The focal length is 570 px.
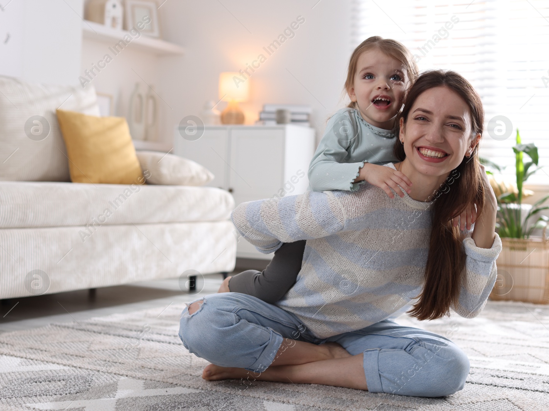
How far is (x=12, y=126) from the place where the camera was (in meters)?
2.32

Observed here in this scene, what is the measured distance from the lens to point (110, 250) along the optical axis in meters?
2.14

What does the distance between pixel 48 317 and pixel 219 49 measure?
2618 mm

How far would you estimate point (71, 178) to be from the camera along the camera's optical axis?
95.7 inches

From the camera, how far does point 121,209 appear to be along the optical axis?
216cm

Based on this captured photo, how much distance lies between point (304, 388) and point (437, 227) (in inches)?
17.5

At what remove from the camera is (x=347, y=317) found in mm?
1236

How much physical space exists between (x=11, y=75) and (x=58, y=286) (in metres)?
1.64

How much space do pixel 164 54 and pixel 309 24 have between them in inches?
46.1

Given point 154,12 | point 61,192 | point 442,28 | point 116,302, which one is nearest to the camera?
point 61,192

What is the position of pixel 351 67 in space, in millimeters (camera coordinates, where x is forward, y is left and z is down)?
(1327, -179, -321)

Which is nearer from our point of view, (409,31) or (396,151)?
(396,151)

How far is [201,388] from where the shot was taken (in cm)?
120

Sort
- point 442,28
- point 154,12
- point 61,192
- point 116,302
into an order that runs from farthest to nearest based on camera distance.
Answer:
point 154,12, point 442,28, point 116,302, point 61,192

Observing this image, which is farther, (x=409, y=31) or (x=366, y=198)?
(x=409, y=31)

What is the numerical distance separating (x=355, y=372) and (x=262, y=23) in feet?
10.2

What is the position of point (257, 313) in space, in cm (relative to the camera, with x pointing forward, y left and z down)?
(122, 4, 23)

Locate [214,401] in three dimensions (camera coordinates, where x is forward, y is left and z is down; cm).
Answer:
(112, 12, 39)

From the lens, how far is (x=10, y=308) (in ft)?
6.97

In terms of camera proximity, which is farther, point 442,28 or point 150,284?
point 442,28

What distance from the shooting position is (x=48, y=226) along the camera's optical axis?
193 cm

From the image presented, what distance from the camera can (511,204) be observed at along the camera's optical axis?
2.87 metres

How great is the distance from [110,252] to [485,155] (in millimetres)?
2289
